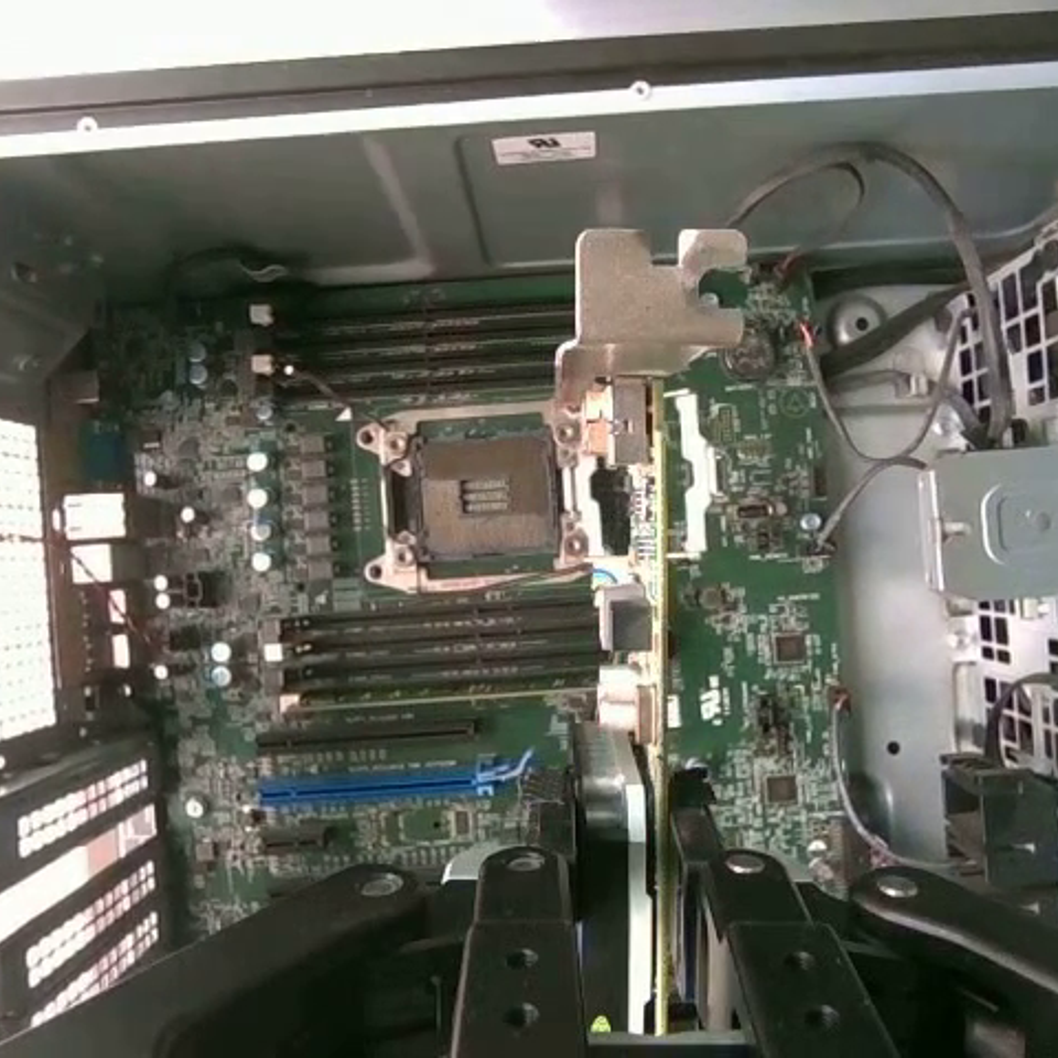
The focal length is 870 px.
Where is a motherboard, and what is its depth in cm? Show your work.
Location: (391, 545)
Edge pixels: (147, 618), (824, 566)
Size in the image = √((824 - 147)² + (618 - 566)²) = 679 px
Actual size ≈ 28.1 cm
Depth = focal length × actual size / size in the image = 870 × 28.1 / 679 = 36.0 cm
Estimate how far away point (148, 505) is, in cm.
35.2
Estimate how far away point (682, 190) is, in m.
0.291
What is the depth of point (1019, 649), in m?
0.338
